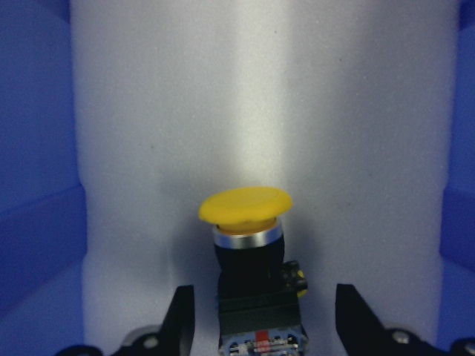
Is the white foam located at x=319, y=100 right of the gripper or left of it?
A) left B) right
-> B
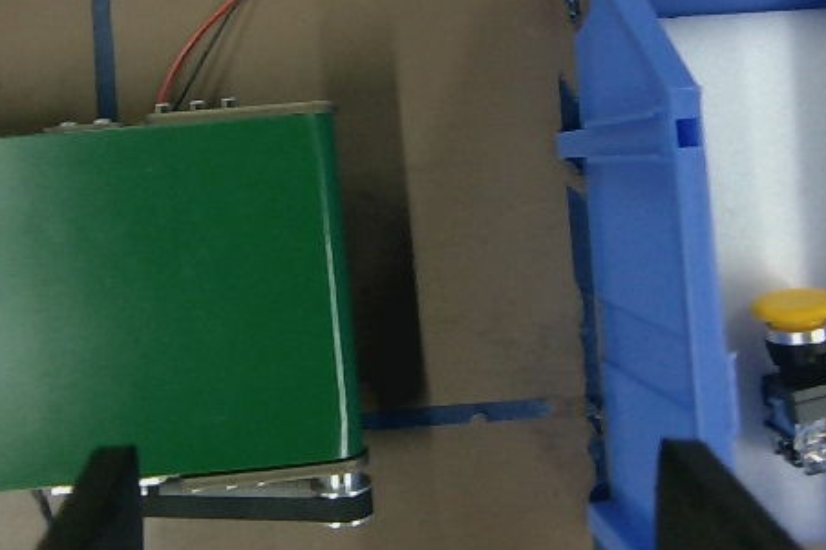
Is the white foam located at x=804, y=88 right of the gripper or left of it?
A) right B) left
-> A
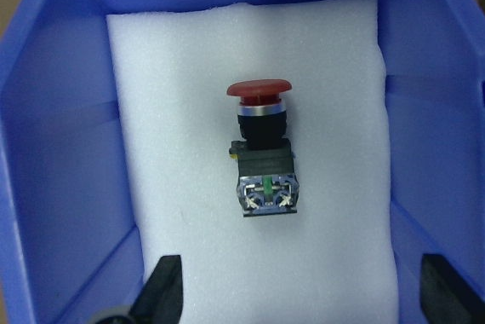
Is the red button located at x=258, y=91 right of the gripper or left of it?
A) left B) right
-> A
